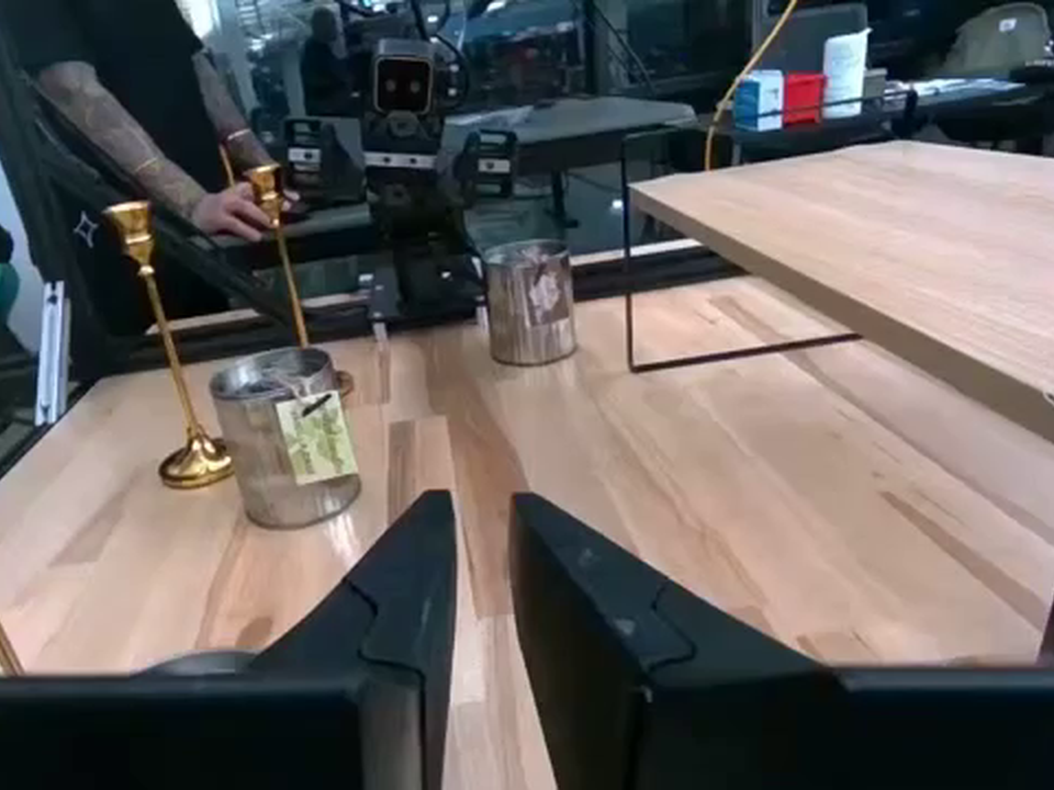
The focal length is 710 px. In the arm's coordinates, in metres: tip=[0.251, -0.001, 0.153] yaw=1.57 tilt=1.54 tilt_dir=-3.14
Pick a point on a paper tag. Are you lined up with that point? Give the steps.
Paper tag: at (310, 415)
Going straight down, the gripper lands: below the picture
Gap right in the picture ≈ -0.092 m
Gap up in the picture ≈ 0.276 m
Picture right, in the arm's axes = (cos(yaw), sin(yaw)) = (cos(1.57), sin(1.57)) = (0.001, 1.000)
Picture up, in the arm's axes = (-sin(yaw), cos(yaw)) = (-1.000, 0.001)
Move = gap right × picture right + gap up × picture up = -0.092 × (0.001, 1.000) + 0.276 × (-1.000, 0.001) = (-0.276, -0.092) m
Goal = tip + move = (0.251, -0.001) + (-0.276, -0.092) = (-0.025, -0.093) m
Distance to move = √((-0.276)² + (-0.092)²) = 0.291 m
Lined up (within 0.02 m)? 0.291 ≥ 0.02, so no
